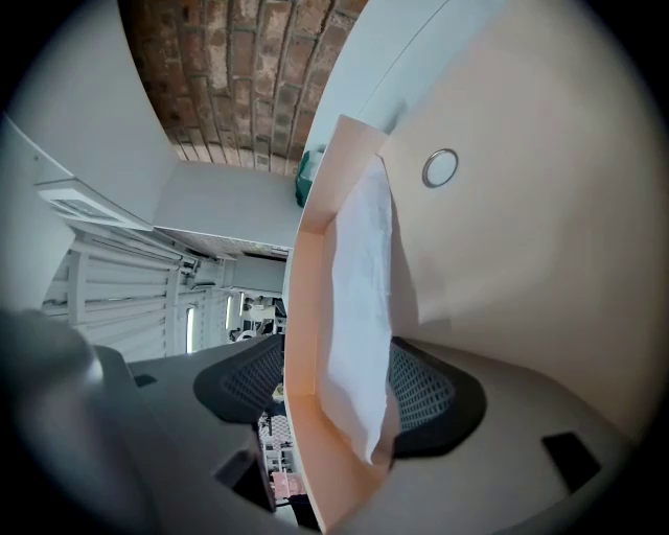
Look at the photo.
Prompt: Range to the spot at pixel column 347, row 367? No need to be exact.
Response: Roughly 5 in from the viewpoint.

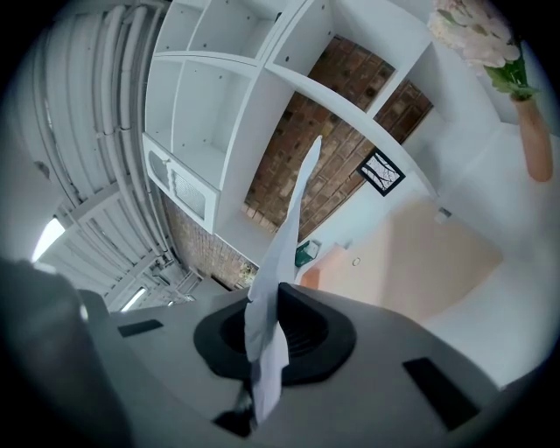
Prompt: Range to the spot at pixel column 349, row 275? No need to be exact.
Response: Roughly 14 in from the viewpoint.

